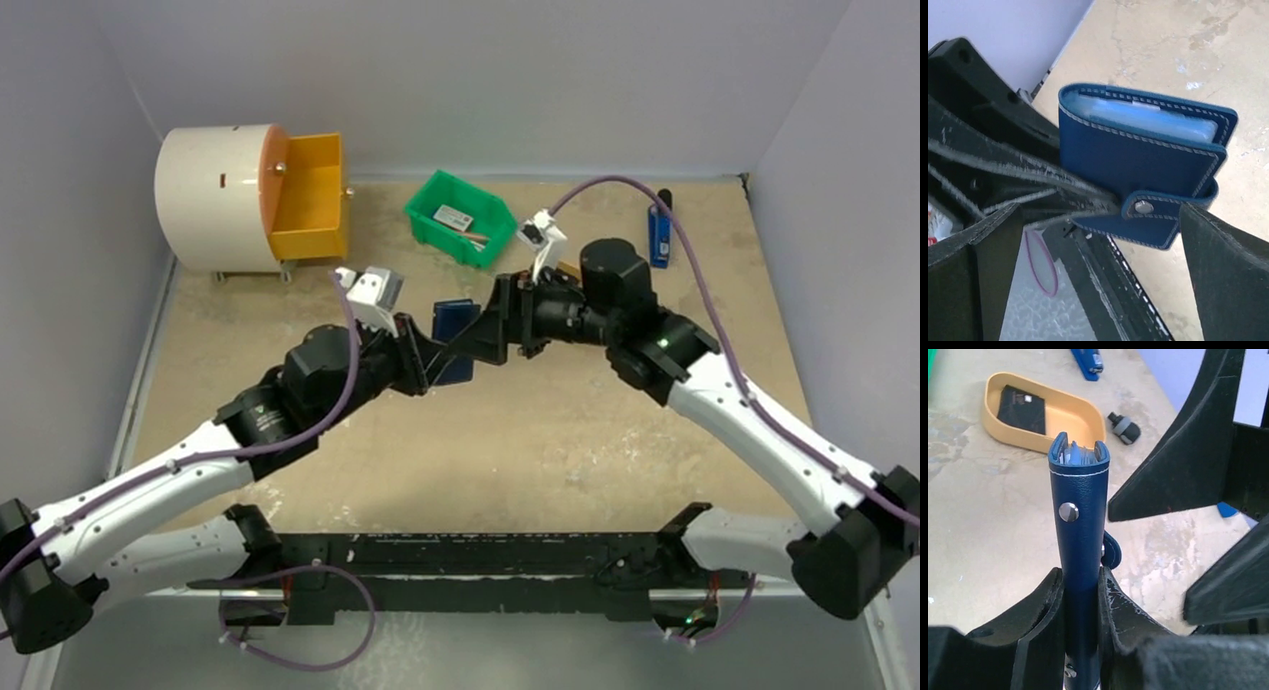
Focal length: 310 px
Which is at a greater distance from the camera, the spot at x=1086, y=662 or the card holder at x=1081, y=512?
The spot at x=1086, y=662
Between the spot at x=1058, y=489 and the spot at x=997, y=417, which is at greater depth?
The spot at x=997, y=417
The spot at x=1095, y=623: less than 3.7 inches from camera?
No
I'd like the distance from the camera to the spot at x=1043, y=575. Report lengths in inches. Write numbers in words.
Sixteen inches
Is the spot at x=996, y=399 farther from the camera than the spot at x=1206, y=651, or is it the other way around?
The spot at x=996, y=399
